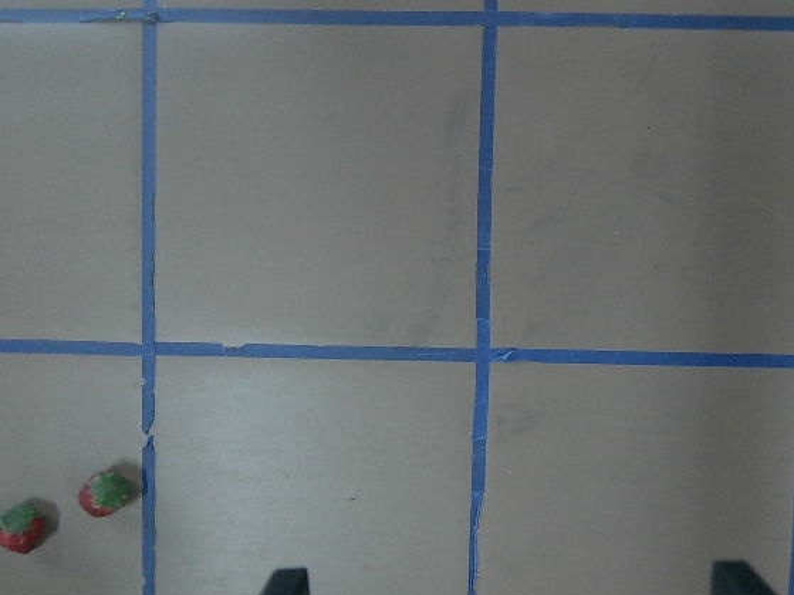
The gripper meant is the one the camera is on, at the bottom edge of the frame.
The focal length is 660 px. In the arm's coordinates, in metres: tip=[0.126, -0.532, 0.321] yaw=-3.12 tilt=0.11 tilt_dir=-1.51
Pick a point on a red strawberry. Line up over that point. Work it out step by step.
Red strawberry: pixel (23, 521)
Where the gripper would land: (481, 423)
Error right in the image ≈ -0.328 m
Error up in the image ≈ -0.061 m
Image right, in the arm's axes = (cos(yaw), sin(yaw)) = (cos(-3.12), sin(-3.12)) = (-1.000, -0.022)
Image up, in the arm's axes = (-sin(yaw), cos(yaw)) = (0.022, -1.000)
Move = error right · image right + error up · image up = -0.328 · (-1.000, -0.022) + (-0.061) · (0.022, -1.000) = (0.327, 0.068) m
Target = tip + move = (0.126, -0.532) + (0.327, 0.068) = (0.453, -0.464) m
Distance to move = √(0.327² + 0.068²) = 0.334 m
Already lined up (within 0.02 m)? 0.334 ≥ 0.02, so no
